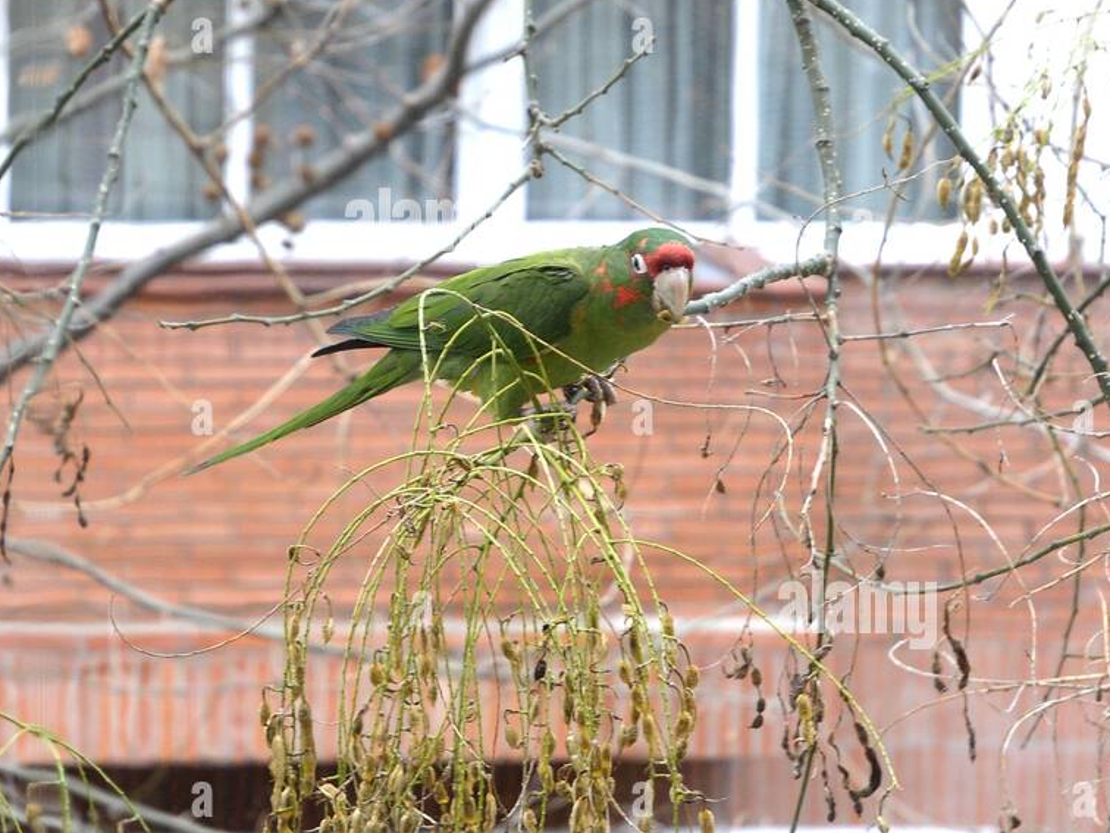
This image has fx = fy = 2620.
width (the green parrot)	0.08 m
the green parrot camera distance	1.55 m
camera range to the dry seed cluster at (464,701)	1.51 m
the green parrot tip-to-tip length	0.32 m
